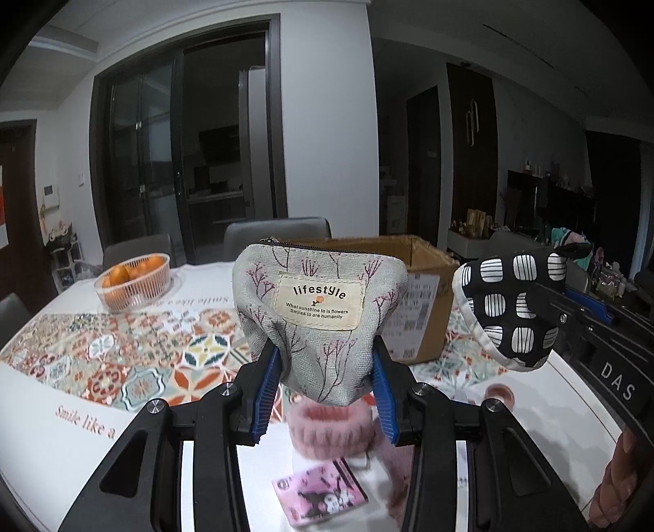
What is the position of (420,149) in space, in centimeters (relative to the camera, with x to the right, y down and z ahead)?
(127.9, -171.6, 285.1)

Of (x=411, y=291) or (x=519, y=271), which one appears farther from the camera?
(x=411, y=291)

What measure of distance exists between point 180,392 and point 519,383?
484 mm

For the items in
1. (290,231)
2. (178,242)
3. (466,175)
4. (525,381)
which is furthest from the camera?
(466,175)

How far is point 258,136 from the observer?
1.42 m

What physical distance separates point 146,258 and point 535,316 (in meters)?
0.88

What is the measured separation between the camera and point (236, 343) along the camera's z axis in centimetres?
39.5

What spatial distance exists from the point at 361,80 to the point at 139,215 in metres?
1.81

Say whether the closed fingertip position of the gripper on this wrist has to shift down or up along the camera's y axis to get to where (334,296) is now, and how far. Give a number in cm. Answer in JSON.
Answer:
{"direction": "up", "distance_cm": 2.6}

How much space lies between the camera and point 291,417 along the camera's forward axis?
21.0cm

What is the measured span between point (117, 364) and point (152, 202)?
160.1cm

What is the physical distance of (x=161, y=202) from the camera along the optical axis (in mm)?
1470

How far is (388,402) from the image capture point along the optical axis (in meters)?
0.08

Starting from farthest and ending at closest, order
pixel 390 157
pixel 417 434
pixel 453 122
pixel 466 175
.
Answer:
pixel 390 157 > pixel 466 175 > pixel 453 122 > pixel 417 434

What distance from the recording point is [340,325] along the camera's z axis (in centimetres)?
11.6

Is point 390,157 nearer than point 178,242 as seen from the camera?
No

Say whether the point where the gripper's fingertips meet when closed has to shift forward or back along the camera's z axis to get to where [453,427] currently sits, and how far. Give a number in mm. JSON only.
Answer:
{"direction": "back", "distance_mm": 76}

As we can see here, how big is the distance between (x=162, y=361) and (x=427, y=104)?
133.35 inches

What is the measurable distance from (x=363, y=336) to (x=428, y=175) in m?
3.27

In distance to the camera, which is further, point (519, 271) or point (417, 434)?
point (519, 271)

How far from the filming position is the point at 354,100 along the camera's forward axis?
1253 millimetres

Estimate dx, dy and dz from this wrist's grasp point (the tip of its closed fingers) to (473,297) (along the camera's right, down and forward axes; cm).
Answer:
(10.5, -2.2, 2.4)

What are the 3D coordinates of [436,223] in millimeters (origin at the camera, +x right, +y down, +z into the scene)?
(1355, -660, 2765)

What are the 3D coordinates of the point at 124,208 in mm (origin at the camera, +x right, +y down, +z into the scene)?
(-1537, -540, 1436)

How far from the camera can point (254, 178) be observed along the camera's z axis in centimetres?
155.9

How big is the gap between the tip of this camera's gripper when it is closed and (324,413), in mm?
134

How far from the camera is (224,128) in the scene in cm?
292.7
